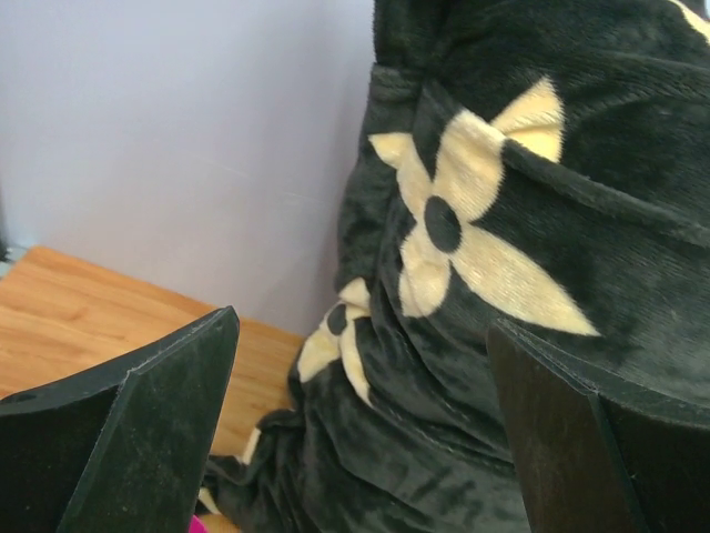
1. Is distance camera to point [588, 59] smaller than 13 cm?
No.
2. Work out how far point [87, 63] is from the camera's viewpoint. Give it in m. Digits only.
0.405
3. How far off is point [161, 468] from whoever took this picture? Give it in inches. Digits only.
3.8
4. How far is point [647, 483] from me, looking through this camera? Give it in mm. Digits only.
65
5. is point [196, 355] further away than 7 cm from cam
Yes.
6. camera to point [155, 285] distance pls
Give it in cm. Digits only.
61.1
